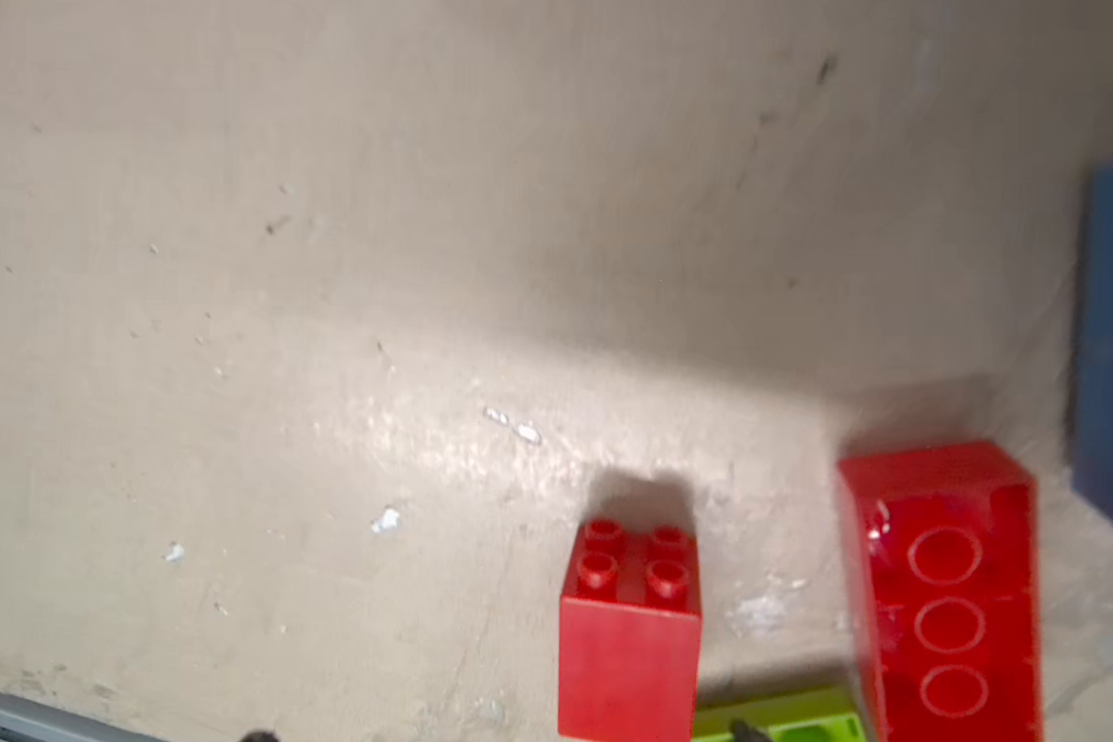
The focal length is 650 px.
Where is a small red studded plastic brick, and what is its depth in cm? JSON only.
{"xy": [631, 619], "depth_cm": 14.3}
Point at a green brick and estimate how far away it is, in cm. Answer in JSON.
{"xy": [809, 722], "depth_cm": 16.0}
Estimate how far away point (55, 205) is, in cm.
18.3
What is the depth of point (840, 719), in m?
0.159
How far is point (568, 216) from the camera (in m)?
0.150
